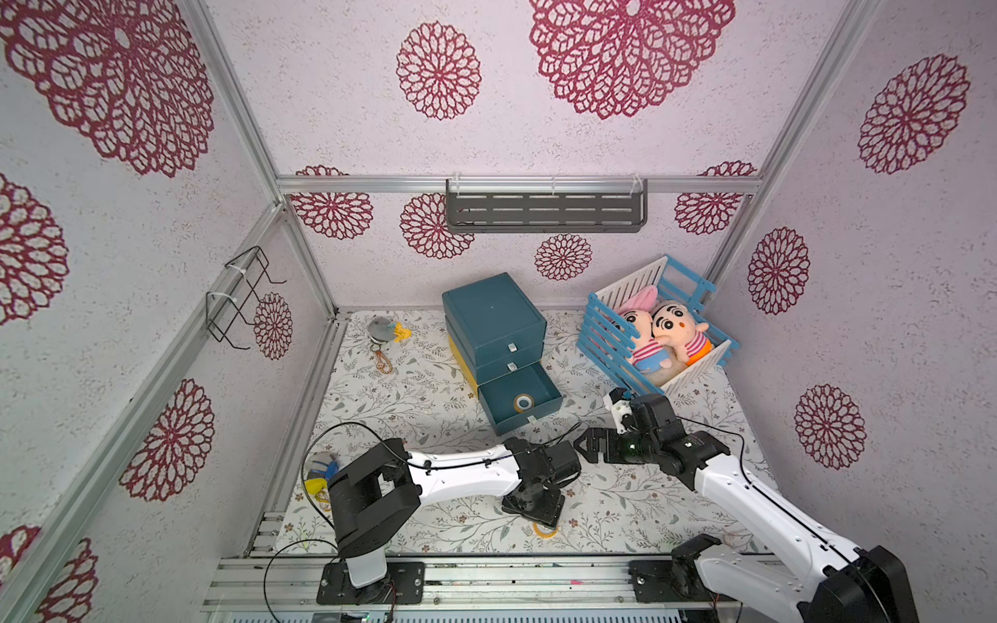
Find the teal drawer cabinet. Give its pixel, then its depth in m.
(497, 334), 0.869 m
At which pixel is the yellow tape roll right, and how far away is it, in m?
(522, 403), 1.012 m
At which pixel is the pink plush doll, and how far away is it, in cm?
(648, 352), 98.1 cm
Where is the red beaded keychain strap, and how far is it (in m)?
(382, 363), 1.104 m
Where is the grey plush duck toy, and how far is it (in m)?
(380, 327), 1.099 m
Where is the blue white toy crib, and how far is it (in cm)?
(647, 328), 98.8 cm
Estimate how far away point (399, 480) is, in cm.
48.5
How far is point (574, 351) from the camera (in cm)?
113.7
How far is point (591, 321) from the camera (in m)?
1.029
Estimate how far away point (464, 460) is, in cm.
52.9
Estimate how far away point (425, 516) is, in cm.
84.1
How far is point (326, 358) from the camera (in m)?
1.142
